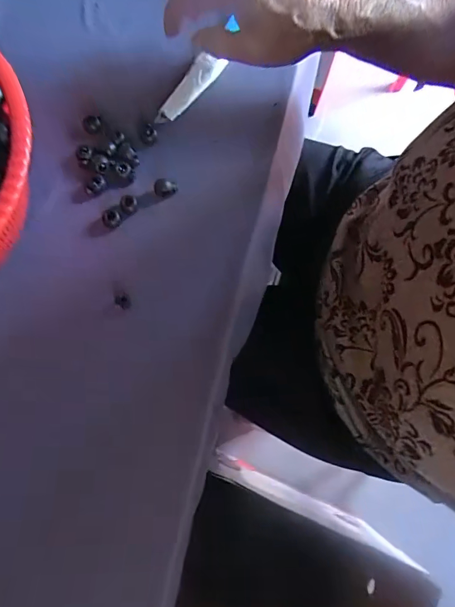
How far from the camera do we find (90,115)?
34.1 centimetres

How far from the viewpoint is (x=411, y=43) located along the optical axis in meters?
0.303

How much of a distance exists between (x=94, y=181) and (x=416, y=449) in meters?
0.307

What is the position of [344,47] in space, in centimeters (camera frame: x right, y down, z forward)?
(9.1, -20.0, 30.5)

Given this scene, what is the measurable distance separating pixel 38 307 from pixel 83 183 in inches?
5.43

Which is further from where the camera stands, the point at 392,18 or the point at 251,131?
the point at 251,131

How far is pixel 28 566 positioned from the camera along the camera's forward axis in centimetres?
35.3

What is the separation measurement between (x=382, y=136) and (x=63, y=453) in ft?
3.316

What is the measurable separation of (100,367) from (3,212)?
220 millimetres

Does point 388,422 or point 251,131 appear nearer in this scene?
point 388,422

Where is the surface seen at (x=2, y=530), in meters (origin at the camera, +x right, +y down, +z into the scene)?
(-0.210, 0.213, 0.365)

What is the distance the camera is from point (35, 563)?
35.6 centimetres

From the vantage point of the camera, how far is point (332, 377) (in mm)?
345

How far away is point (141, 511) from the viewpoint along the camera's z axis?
39.3cm

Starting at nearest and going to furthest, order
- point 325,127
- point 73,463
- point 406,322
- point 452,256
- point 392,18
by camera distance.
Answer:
point 452,256
point 406,322
point 392,18
point 73,463
point 325,127

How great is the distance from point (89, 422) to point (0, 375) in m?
0.103

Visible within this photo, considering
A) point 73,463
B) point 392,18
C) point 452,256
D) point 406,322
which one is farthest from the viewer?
point 73,463

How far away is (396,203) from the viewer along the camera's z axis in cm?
25.1

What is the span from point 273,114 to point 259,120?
0.014 metres

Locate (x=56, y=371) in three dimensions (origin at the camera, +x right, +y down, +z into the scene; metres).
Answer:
(-0.180, 0.072, 0.411)

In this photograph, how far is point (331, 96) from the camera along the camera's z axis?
2.816 ft

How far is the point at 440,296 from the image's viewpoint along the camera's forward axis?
8.31 inches

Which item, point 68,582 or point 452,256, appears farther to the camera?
point 68,582
